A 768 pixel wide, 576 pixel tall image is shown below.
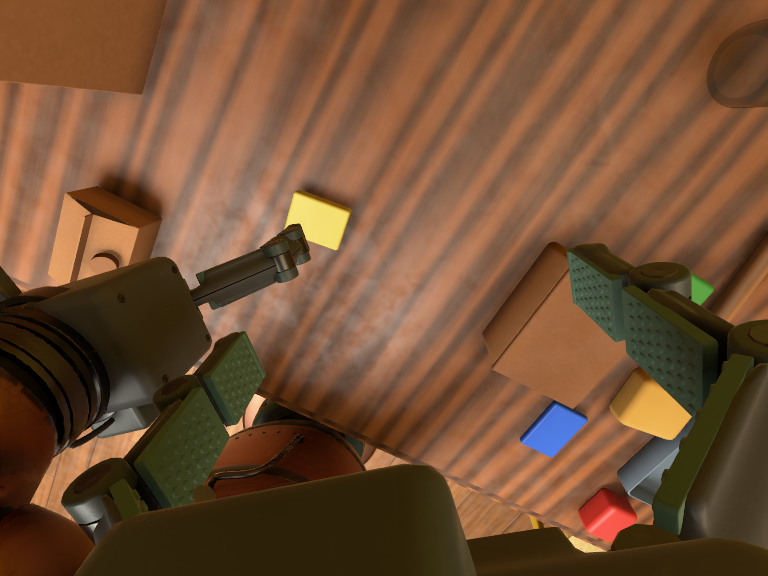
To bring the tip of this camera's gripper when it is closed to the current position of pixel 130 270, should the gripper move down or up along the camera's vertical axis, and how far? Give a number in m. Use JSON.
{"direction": "up", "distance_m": 0.021}

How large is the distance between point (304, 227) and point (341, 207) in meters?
0.058

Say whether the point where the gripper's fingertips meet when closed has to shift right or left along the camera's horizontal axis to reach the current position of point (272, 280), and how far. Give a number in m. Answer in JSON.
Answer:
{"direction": "left", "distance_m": 0.082}

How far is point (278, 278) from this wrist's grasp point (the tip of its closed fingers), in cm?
12.0

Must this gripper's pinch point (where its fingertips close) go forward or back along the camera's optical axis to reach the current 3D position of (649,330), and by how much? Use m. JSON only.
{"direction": "back", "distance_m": 0.062}

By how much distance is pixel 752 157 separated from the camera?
0.515 meters

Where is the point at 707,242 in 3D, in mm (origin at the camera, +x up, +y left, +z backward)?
(64, -454, -560)

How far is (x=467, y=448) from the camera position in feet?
2.370

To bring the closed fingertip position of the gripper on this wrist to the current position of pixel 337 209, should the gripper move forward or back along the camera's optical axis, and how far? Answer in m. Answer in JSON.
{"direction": "forward", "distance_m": 0.368}

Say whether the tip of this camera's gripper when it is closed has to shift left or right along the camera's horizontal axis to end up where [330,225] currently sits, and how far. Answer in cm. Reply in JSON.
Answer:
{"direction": "left", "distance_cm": 8.2}

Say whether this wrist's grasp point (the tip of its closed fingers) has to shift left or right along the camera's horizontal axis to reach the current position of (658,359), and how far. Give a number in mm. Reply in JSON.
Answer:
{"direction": "right", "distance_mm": 66}

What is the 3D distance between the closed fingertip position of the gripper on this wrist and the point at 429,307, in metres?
0.450

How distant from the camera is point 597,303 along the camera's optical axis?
14.0 cm

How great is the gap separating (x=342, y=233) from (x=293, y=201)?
7.8 centimetres

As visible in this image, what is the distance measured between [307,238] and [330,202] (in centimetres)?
5.9

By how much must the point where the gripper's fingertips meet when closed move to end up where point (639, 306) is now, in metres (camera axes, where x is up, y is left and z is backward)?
(0.007, -0.062, 0.061)

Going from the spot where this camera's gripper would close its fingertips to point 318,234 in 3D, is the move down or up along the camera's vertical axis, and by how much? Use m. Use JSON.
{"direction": "up", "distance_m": 0.087}

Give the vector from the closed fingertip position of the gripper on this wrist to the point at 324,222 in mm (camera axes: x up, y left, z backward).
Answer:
(102, 90, -375)

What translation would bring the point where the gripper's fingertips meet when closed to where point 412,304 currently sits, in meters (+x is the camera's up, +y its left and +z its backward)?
(-0.013, -0.035, -0.445)

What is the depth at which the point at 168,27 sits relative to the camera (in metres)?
0.487
